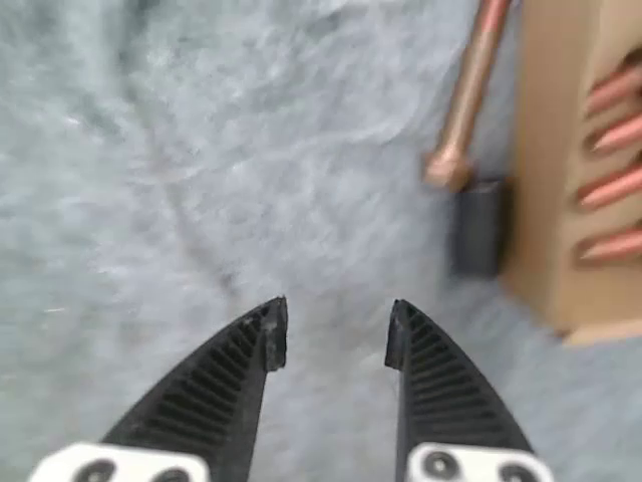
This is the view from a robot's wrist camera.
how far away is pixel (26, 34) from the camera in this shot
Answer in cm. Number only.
13

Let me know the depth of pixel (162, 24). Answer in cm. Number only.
14

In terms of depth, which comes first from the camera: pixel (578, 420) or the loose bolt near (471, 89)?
loose bolt near (471, 89)

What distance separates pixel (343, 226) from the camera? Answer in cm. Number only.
16

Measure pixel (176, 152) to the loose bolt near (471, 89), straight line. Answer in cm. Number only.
10

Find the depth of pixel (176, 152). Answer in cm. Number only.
15

